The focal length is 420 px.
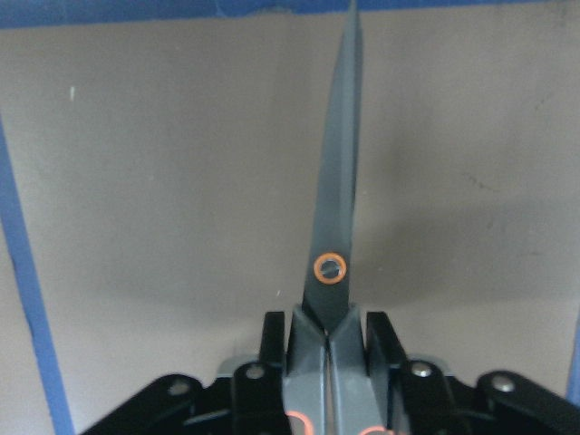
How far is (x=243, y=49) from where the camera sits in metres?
0.160

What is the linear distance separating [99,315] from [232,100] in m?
0.113

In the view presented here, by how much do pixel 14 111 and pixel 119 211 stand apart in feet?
0.186

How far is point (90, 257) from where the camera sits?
0.181m

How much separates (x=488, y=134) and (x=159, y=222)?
0.453 feet

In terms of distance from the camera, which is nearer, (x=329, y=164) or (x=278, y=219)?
(x=329, y=164)

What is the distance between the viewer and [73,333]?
0.626 feet

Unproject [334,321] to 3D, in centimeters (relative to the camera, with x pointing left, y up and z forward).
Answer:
(-1.4, -3.6, 14.4)

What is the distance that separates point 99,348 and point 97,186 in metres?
0.076

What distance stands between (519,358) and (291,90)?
15.5 centimetres

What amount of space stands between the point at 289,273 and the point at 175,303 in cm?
5.3

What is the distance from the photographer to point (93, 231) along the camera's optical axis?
0.178 metres

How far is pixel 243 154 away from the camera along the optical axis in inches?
6.66

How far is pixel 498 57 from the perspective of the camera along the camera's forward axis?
158 millimetres

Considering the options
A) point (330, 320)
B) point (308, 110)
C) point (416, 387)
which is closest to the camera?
point (416, 387)

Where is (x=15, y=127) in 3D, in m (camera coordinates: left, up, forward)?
(0.113, 0.036, 0.170)

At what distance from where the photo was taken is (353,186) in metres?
0.147

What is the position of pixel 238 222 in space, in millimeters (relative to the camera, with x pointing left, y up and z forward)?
(23, -3, 176)

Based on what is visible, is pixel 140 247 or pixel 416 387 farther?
pixel 140 247

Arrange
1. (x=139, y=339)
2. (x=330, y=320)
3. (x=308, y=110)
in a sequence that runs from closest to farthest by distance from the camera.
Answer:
1. (x=330, y=320)
2. (x=308, y=110)
3. (x=139, y=339)

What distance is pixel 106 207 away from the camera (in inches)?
6.93

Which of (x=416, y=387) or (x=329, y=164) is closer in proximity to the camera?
(x=416, y=387)

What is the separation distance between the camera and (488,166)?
0.550 ft
